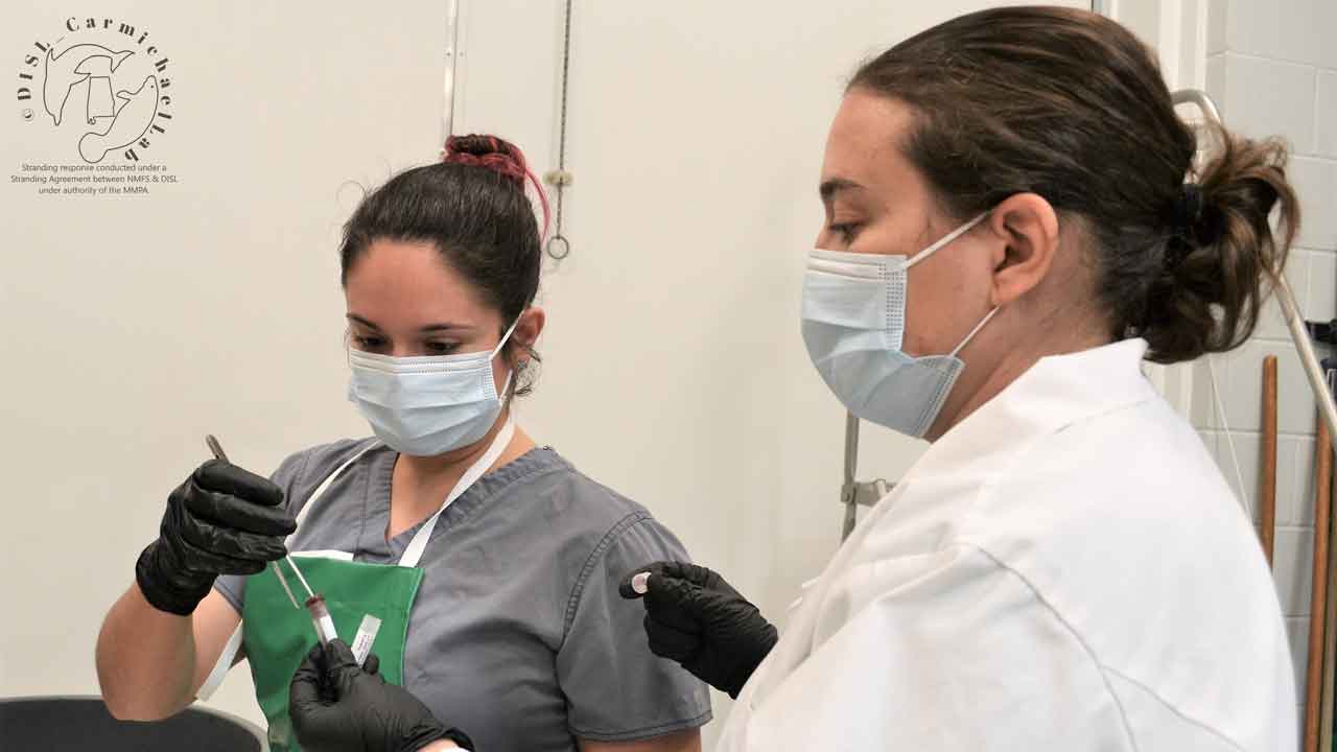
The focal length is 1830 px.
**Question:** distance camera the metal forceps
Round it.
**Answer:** Approximately 1.2 m.

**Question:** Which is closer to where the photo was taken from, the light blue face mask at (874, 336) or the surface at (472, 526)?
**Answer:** The light blue face mask at (874, 336) is the nearer one.

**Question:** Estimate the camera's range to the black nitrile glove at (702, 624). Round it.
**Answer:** About 1.2 m from the camera.

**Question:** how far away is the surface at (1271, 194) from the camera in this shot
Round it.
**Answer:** I'd say 1.1 m.

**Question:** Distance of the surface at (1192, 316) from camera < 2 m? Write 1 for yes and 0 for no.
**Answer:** 1

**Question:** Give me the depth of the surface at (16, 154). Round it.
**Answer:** Somewhere near 1.6 m.

